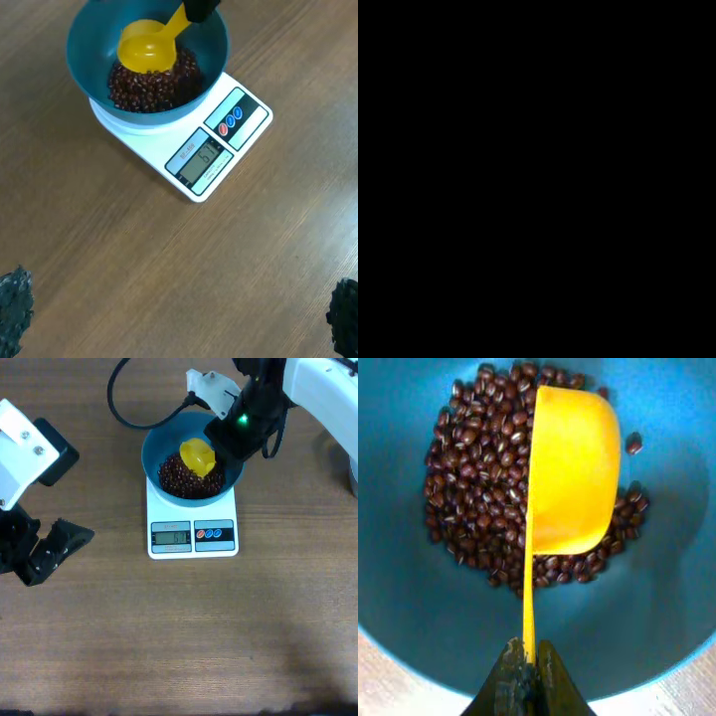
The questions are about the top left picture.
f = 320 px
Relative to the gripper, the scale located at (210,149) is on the right.
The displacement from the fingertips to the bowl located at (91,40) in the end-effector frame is 4.3 inches to the left, 2.1 inches up and 13.0 inches forward.
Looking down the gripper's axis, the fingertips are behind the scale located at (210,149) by 11.7 inches.
